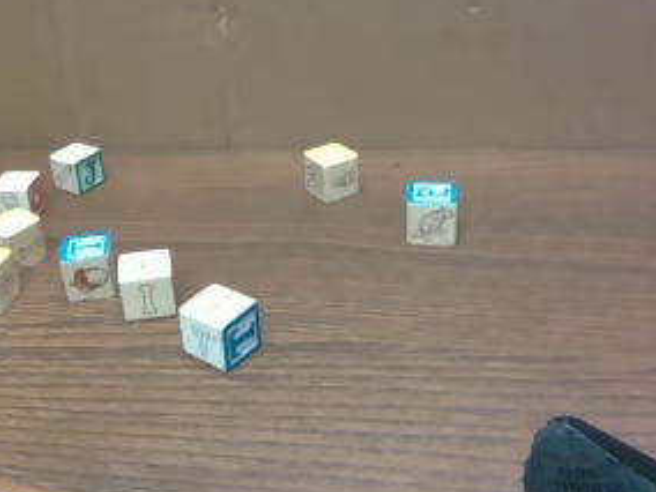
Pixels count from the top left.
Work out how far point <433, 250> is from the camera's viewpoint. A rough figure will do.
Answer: Somewhere near 50cm.
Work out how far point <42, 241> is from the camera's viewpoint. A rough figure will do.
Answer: Somewhere near 49cm.
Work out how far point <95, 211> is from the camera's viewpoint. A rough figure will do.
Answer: Somewhere near 55cm.
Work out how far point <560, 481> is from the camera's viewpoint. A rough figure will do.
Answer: Somewhere near 10cm.
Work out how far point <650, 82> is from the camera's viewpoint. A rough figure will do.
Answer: Somewhere near 59cm.
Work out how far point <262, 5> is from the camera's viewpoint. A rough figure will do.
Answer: Somewhere near 58cm.
